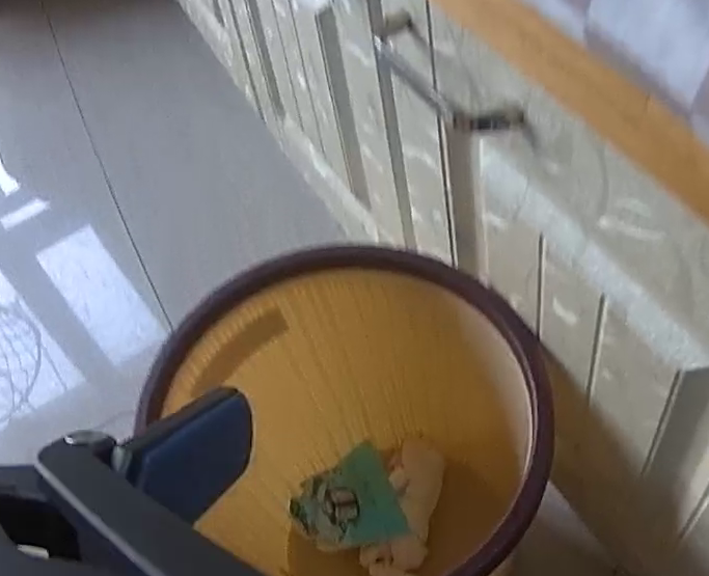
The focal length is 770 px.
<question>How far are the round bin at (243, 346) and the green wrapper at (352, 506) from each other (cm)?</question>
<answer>16.8</answer>
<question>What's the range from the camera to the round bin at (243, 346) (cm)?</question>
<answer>52.4</answer>
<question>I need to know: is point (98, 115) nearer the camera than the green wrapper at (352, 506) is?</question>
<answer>No</answer>
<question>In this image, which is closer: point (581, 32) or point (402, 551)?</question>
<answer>point (581, 32)</answer>
